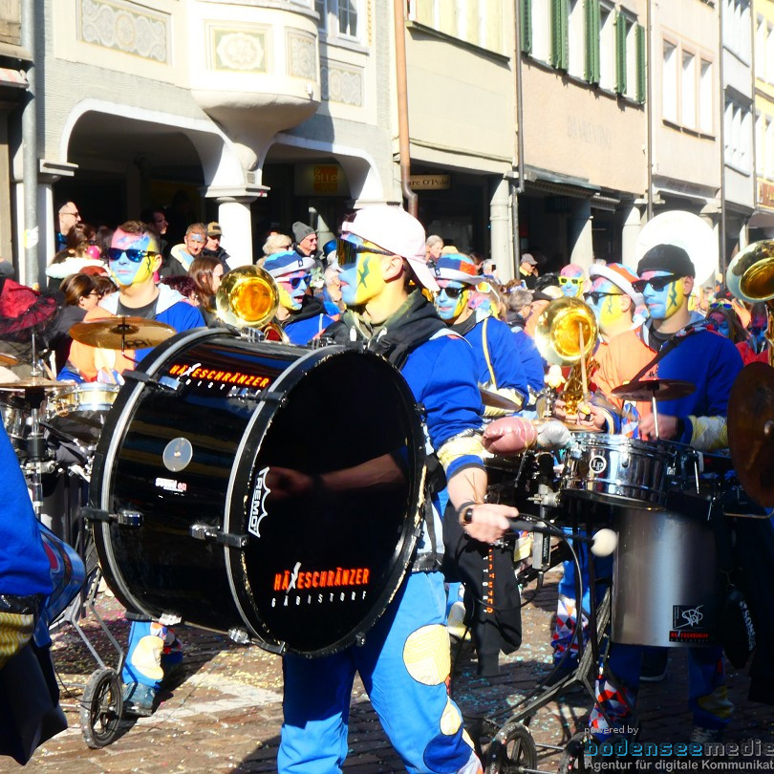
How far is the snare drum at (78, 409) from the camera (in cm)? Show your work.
Opposite edges: (111, 383), (86, 443)
Physical span ≈ 26.6 cm
Span in pixels = √((111 − 86)² + (443 − 383)²) = 65 px
Focal length ≈ 1530 px
Depth = focal length × physical span ÷ span in pixels = 1530 × 26.6 ÷ 65 = 626.1 cm
